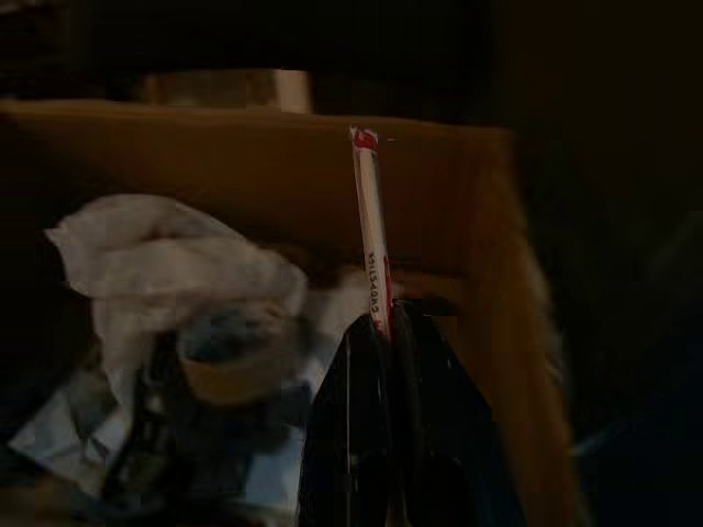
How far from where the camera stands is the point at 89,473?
1.102 ft

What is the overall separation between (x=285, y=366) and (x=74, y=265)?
0.19m

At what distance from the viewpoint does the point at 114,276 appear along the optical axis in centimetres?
34.4

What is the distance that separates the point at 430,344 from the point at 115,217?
14.53 inches

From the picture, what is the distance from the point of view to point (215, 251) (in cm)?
36.5

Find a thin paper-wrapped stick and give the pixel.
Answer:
(371,225)

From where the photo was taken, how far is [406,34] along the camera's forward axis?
1.454ft

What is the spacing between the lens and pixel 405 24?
0.44 metres

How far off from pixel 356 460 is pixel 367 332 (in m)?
0.03

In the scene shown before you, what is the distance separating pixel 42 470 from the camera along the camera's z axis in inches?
13.61

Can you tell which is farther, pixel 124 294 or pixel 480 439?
pixel 124 294

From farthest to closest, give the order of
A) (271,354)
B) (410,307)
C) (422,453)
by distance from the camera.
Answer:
(271,354)
(410,307)
(422,453)

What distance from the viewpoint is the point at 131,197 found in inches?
16.00

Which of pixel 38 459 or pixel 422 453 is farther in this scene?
pixel 38 459

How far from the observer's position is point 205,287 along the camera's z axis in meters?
0.34

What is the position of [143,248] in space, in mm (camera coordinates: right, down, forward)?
(-167, -6, 357)

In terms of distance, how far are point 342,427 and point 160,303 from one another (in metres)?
0.32

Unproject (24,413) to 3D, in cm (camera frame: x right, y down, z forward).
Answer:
(-26.9, 13.0, 36.8)
